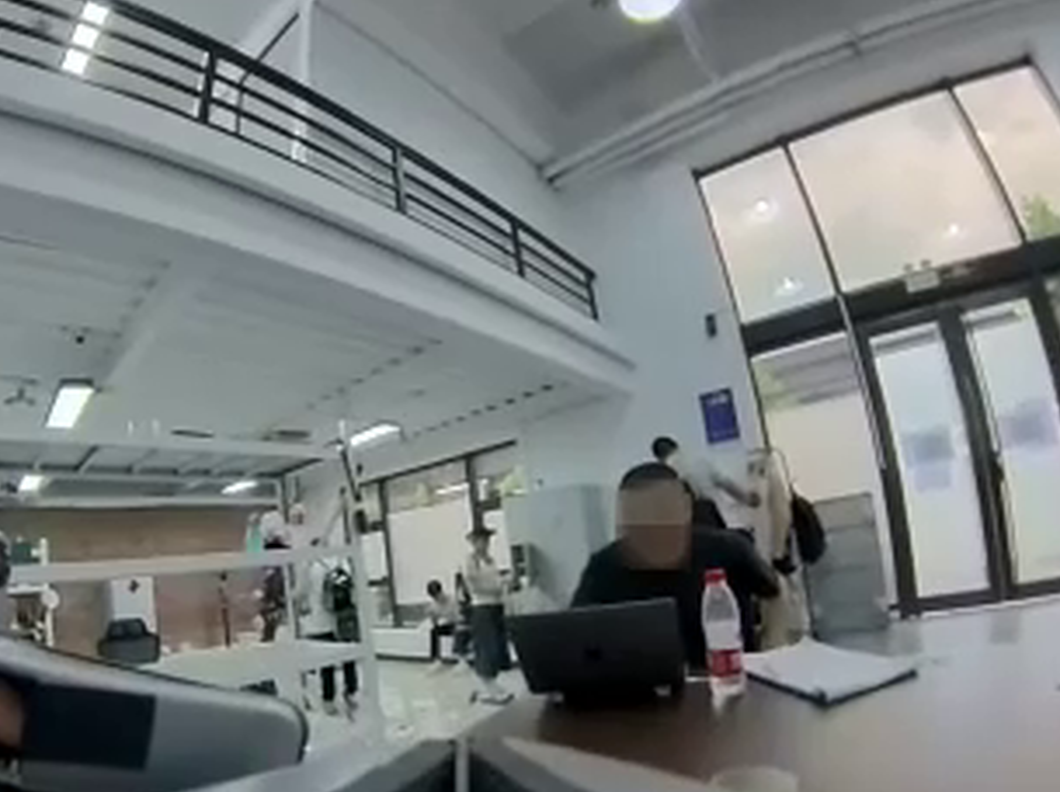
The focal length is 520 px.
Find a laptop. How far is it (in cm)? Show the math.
Pixel: (596, 651)
Endpoints: (519, 665), (681, 646)
Size in pixels = √((681 − 519)² + (665 − 646)²) = 163 px
Actual size ≈ 29.1 cm
Depth = focal length × actual size / size in pixels = 520 × 29.1 / 163 = 92.8 cm
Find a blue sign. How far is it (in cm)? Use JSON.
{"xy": [721, 422], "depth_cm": 403.9}
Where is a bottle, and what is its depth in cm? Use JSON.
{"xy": [721, 613], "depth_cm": 85.5}
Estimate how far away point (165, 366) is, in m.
3.197
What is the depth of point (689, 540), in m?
1.302
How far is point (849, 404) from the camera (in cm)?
362.7
